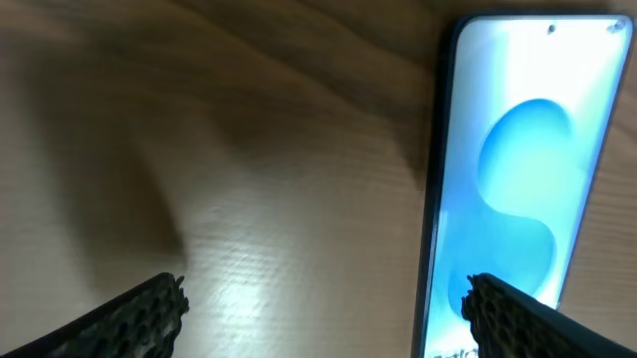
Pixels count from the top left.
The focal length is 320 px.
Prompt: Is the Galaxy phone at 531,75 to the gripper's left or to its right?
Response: Right.

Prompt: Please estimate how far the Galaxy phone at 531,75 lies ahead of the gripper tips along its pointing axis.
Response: 4.1 cm.

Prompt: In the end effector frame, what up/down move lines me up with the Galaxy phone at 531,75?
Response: 5.6 cm up.

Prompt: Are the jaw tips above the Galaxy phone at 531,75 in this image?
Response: No.

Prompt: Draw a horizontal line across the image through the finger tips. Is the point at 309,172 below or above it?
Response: Above.

